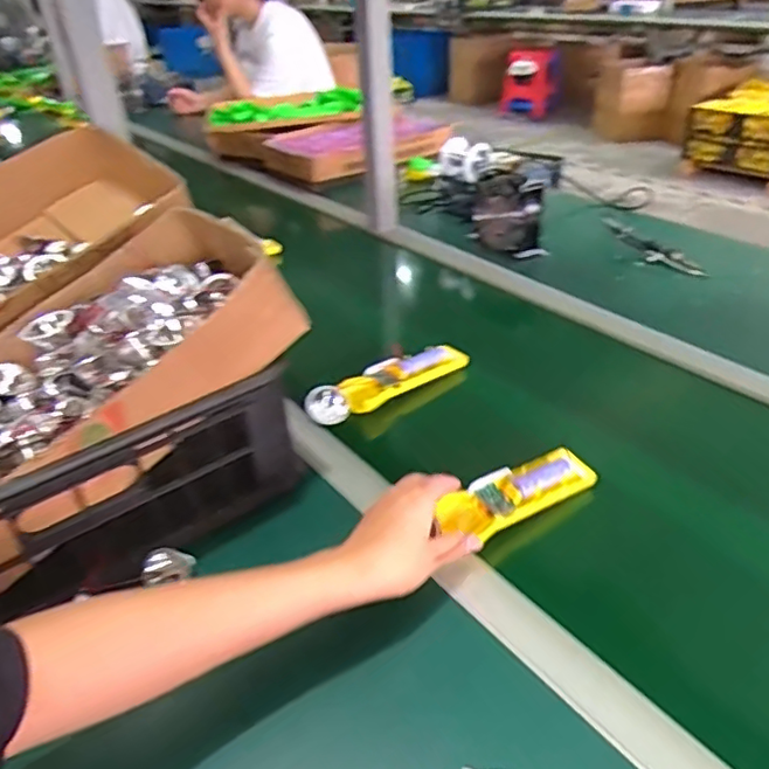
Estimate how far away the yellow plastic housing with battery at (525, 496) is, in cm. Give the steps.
Opposite edges: (436, 533), (581, 460)
Actual size ≈ 14.7 cm
Size in the image = √((581 − 436)² + (533 − 460)²) = 162 px
Focal length ≈ 670 px
Distance = focal length × actual size / size in the image = 670 × 14.7 / 162 = 60.8 cm
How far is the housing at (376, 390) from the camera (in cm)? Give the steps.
Opposite edges: (306, 414), (463, 352)
Actual size ≈ 20.1 cm
Size in the image = √((463 − 306)² + (414 − 352)²) = 169 px
Distance = focal length × actual size / size in the image = 670 × 20.1 / 169 = 79.7 cm
